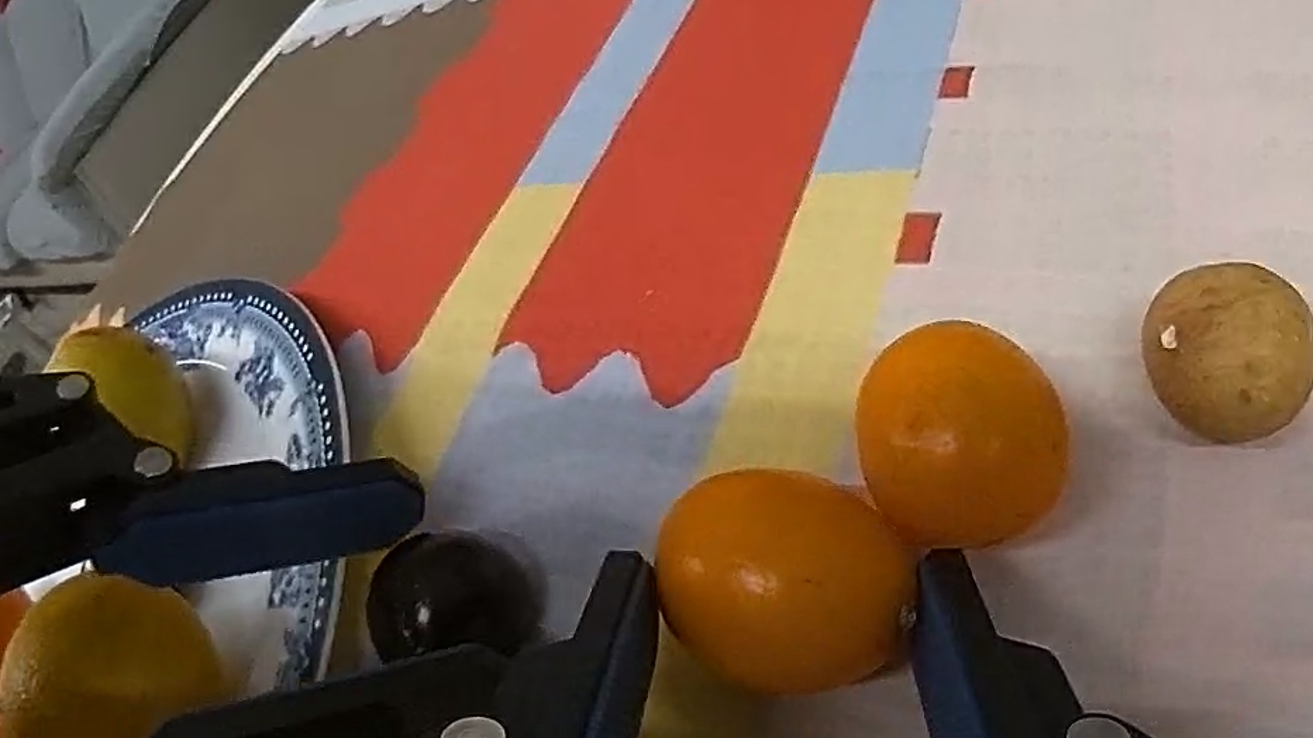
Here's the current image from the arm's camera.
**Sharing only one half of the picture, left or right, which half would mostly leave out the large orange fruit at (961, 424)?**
Left

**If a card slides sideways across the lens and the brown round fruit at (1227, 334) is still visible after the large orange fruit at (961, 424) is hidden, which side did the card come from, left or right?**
Left

